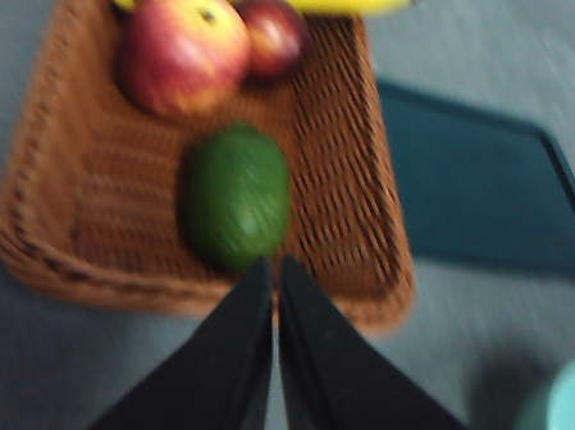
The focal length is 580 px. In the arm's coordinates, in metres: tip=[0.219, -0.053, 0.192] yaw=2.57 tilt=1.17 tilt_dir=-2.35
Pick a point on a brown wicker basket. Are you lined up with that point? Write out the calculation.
Brown wicker basket: pixel (60, 211)
Going straight down, the gripper lands: below the image
Offset right in the image ≈ -0.044 m
Offset up in the image ≈ 0.098 m
Image right, in the arm's axes = (cos(yaw), sin(yaw)) = (cos(2.57), sin(2.57)) = (-0.841, 0.541)
Image up, in the arm's axes = (-sin(yaw), cos(yaw)) = (-0.541, -0.841)
Move = offset right × image right + offset up × image up = -0.044 × (-0.841, 0.541) + 0.098 × (-0.541, -0.841) = (-0.016, -0.106) m
New position = tip + move = (0.219, -0.053) + (-0.016, -0.106) = (0.203, -0.159) m
Length of the move = √((-0.016)² + (-0.106)²) = 0.107 m
Lined up (within 0.02 m)? 0.107 ≥ 0.02, so no
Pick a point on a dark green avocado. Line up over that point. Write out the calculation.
Dark green avocado: pixel (236, 195)
Going straight down, the gripper lands: below the image
Offset right in the image ≈ 0.029 m
Offset up in the image ≈ 0.107 m
Image right, in the arm's axes = (cos(yaw), sin(yaw)) = (cos(2.57), sin(2.57)) = (-0.841, 0.541)
Image up, in the arm's axes = (-sin(yaw), cos(yaw)) = (-0.541, -0.841)
Move = offset right × image right + offset up × image up = 0.029 × (-0.841, 0.541) + 0.107 × (-0.541, -0.841) = (-0.082, -0.074) m
New position = tip + move = (0.219, -0.053) + (-0.082, -0.074) = (0.137, -0.127) m
Length of the move = √((-0.082)² + (-0.074)²) = 0.110 m
Already lined up (within 0.02 m)? 0.110 ≥ 0.02, so no
